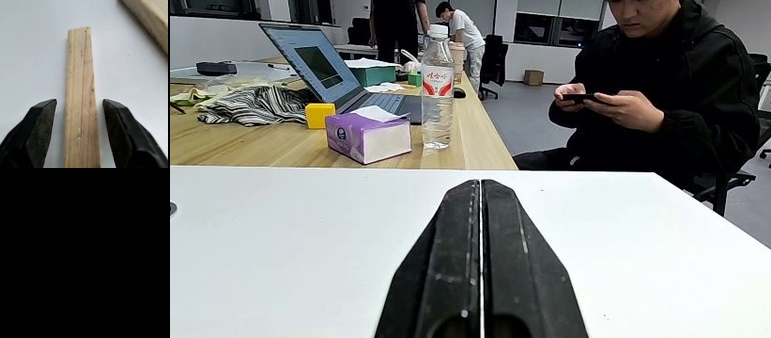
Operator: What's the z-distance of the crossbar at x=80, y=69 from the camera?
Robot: Along the camera's viewing axis, the crossbar at x=80, y=69 is 4.3 inches out.
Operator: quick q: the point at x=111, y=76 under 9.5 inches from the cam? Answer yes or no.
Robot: yes
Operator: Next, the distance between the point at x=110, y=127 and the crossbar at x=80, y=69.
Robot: The distance separating the point at x=110, y=127 and the crossbar at x=80, y=69 is roughly 2.4 inches.
